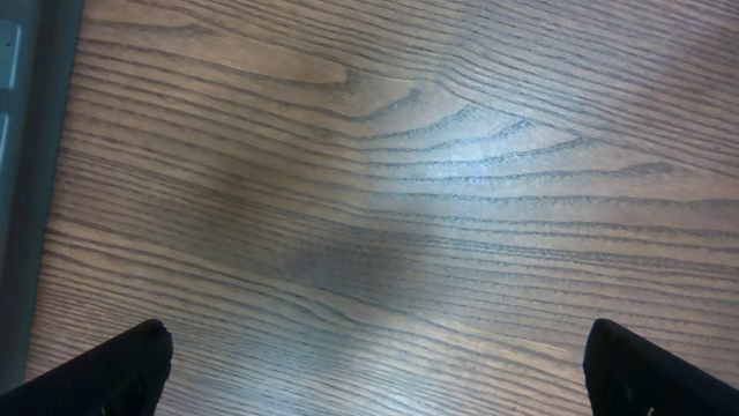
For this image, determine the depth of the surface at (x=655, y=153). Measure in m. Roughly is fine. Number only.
0.21

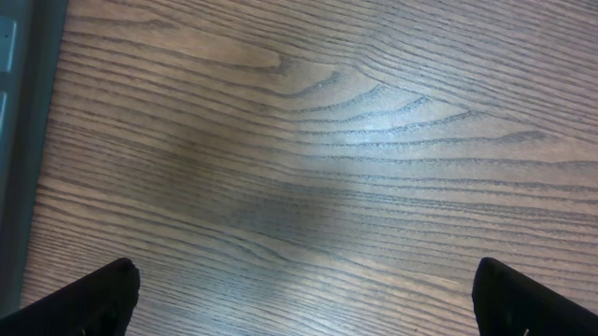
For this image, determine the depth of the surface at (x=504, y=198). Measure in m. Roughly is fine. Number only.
0.21

